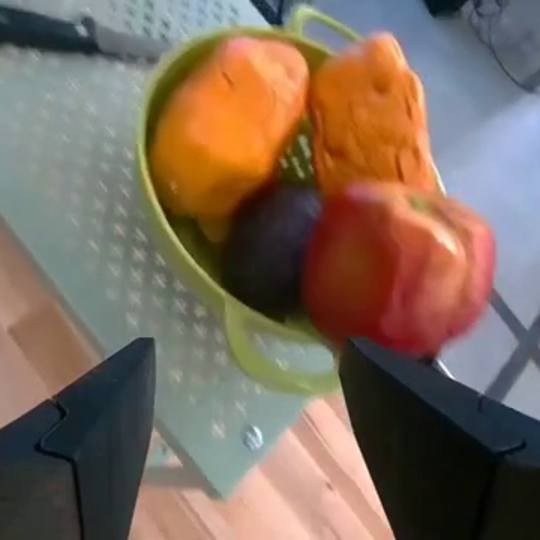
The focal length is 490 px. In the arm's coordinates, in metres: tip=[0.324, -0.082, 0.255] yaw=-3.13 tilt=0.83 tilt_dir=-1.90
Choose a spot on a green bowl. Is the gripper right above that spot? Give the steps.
Green bowl: at (237, 324)
Where the gripper would land: (95, 438)
Error right in the image ≈ 0.016 m
Error up in the image ≈ 0.022 m
Image right, in the arm's axes = (cos(yaw), sin(yaw)) = (cos(-3.13), sin(-3.13)) = (-1.000, -0.012)
Image up, in the arm's axes = (-sin(yaw), cos(yaw)) = (0.012, -1.000)
Move = error right × image right + error up × image up = 0.016 × (-1.000, -0.012) + 0.022 × (0.012, -1.000) = (-0.016, -0.022) m
Goal = tip + move = (0.324, -0.082) + (-0.016, -0.022) = (0.308, -0.104) m
Length of the move = √((-0.016)² + (-0.022)²) = 0.027 m
Lined up (within 0.02 m)? 0.027 ≥ 0.02, so no
